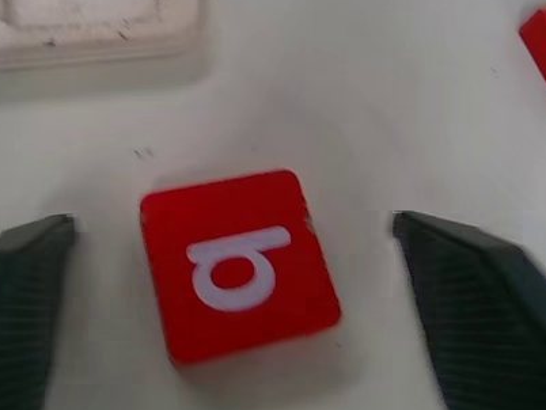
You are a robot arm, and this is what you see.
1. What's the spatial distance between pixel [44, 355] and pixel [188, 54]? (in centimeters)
7.1
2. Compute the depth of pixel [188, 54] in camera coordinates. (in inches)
4.6
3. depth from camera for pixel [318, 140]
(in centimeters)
11.9
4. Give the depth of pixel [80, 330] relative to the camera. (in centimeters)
9.5
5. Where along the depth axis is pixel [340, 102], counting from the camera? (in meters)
0.123
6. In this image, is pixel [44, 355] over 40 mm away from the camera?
Yes
